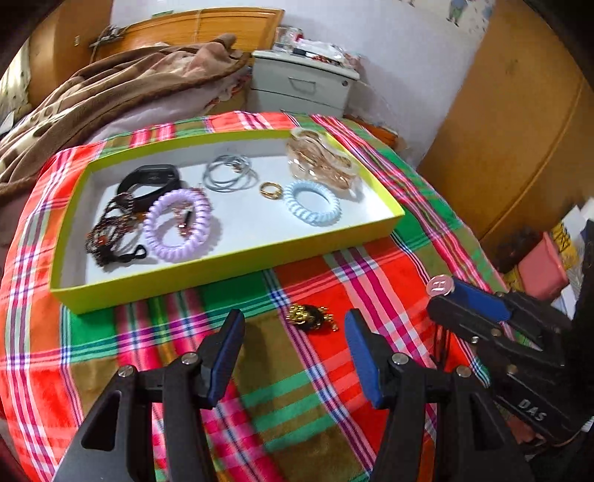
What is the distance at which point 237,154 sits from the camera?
0.746 feet

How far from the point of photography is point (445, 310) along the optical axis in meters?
0.113

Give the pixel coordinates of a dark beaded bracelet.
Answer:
(111, 230)

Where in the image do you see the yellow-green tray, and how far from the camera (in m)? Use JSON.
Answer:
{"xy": [223, 265], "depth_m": 0.129}

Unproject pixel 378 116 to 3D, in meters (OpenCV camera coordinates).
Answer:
(0.435, -0.713, 0.961)

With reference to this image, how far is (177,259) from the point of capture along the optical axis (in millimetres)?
142

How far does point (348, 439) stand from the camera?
0.326 feet

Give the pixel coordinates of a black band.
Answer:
(152, 180)

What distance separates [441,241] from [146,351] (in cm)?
29.7

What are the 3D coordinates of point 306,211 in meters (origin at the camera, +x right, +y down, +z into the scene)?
(0.011, -0.036, 0.190)

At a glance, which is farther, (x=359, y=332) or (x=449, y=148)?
(x=449, y=148)

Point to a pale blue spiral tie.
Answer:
(312, 203)

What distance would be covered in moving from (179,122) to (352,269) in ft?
1.007

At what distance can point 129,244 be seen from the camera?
141 millimetres

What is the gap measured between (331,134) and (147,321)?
0.345m

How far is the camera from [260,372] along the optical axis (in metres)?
0.118

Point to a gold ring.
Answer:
(271, 190)

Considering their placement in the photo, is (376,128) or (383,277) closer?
(383,277)

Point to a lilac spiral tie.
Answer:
[178,226]

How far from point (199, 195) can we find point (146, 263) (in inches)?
2.47

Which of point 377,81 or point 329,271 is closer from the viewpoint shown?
point 329,271

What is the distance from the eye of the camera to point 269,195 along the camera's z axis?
0.201m

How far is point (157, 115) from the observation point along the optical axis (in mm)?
385
